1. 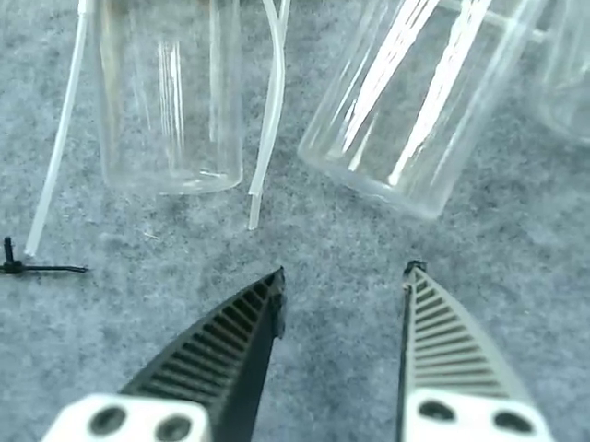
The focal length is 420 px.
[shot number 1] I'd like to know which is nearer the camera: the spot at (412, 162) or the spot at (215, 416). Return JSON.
{"estimate": "spot at (215, 416)"}
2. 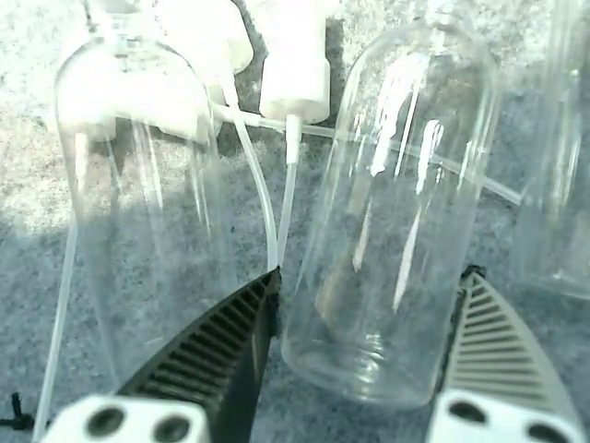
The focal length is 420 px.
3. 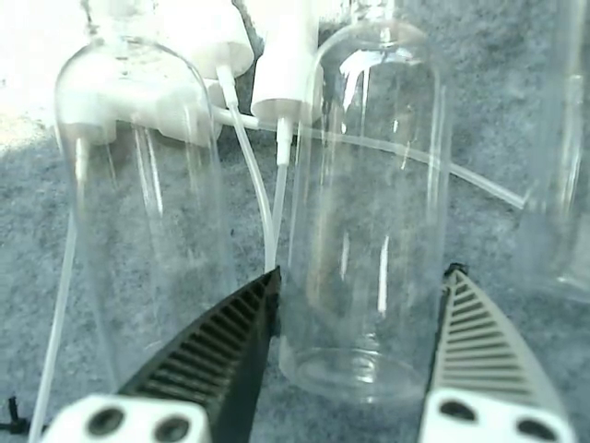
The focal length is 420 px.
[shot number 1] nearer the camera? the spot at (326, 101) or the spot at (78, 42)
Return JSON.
{"estimate": "spot at (326, 101)"}
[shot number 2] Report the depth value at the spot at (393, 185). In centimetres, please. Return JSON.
{"estimate_cm": 13.2}
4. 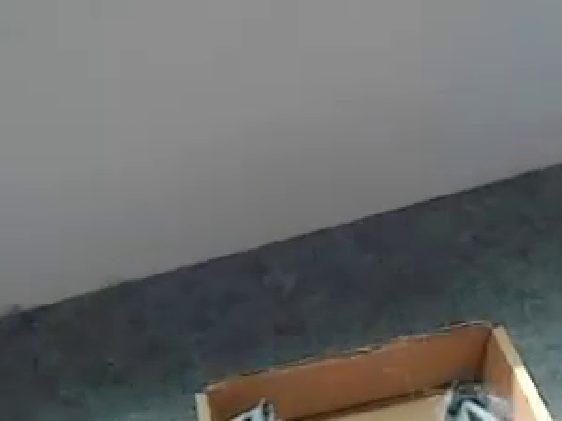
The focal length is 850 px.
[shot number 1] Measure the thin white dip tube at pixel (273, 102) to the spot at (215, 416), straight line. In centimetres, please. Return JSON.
{"estimate_cm": 9.6}
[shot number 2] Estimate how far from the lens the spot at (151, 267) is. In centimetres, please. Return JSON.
{"estimate_cm": 15.7}
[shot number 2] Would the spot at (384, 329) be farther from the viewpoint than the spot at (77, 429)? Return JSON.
{"estimate": true}
